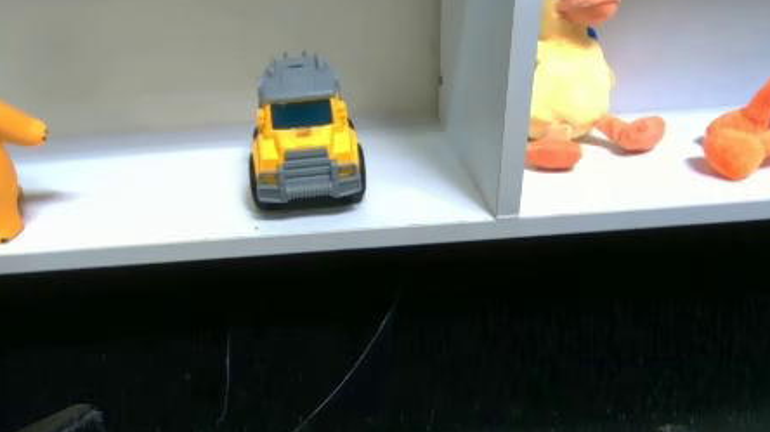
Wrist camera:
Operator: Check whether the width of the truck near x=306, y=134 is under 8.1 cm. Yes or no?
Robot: Yes.
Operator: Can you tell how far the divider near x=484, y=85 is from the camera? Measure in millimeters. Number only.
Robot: 306
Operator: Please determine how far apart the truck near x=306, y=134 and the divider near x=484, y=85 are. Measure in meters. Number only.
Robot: 0.101
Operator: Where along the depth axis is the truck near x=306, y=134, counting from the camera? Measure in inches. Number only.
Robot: 12.1
